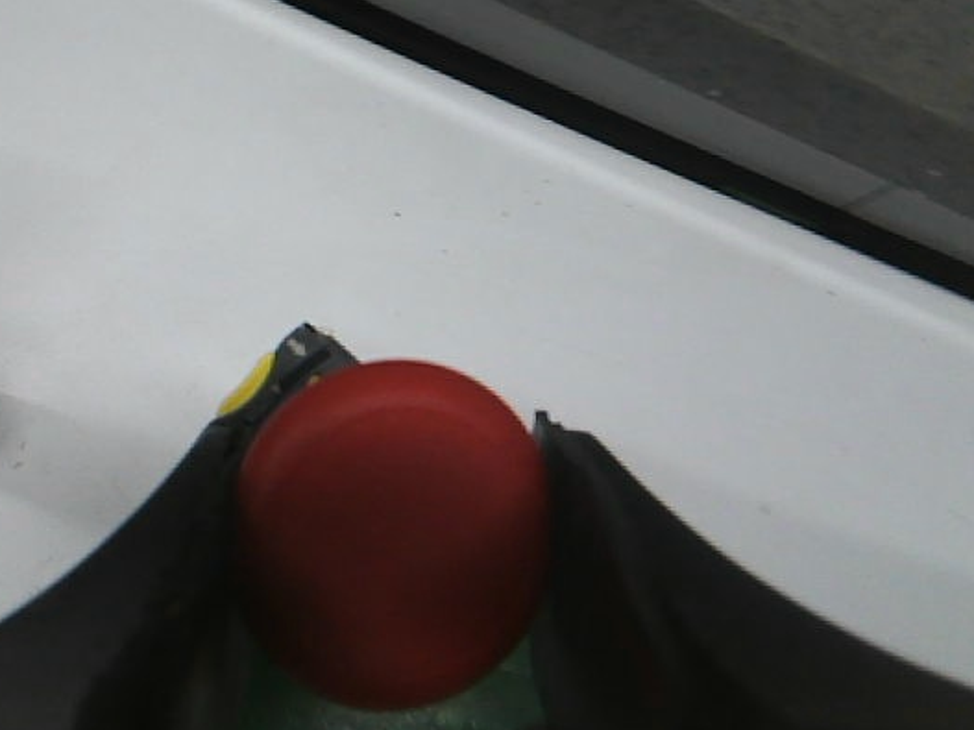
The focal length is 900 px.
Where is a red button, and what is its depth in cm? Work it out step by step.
Pixel: (392, 485)
Endpoints: (392, 363), (392, 706)
Apparent size = 706 - 363 = 343 px
Real size ≈ 3.9 cm
Distance from the camera = focal length * real size / apparent size = 900 * 3.9 / 343 = 10.2 cm
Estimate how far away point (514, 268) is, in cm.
35.0
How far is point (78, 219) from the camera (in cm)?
32.1
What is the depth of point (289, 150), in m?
0.34
